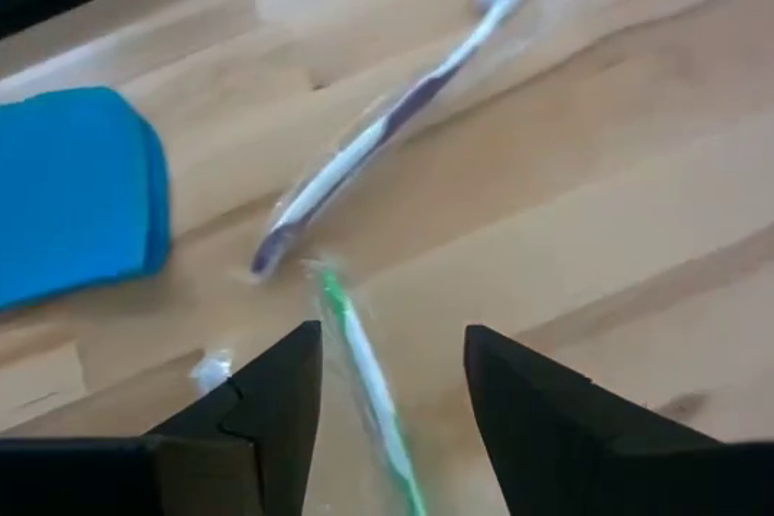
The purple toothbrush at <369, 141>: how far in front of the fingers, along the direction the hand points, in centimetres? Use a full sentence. The approach-axis offset between the TCP and the purple toothbrush at <369, 141> is 10.3 cm.
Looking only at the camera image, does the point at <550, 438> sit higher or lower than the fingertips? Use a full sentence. The point at <550, 438> is lower in the camera image.
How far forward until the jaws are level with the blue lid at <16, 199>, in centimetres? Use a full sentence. The along-axis distance from the fingertips to the blue lid at <16, 199> works out to 10.6 cm.
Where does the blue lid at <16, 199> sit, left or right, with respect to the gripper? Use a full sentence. Horizontally, the blue lid at <16, 199> is offset from the gripper to the left.
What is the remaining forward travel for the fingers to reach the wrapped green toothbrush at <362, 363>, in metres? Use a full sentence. In the pointing direction, the distance still to close between the jaws and the wrapped green toothbrush at <362, 363> is 0.064 m.
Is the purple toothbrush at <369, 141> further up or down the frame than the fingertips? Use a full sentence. The purple toothbrush at <369, 141> is further up in the frame.
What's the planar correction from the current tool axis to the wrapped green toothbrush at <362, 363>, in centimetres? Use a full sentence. The in-plane displacement from the gripper axis to the wrapped green toothbrush at <362, 363> amounts to 0.6 cm to the left and 4.7 cm down.
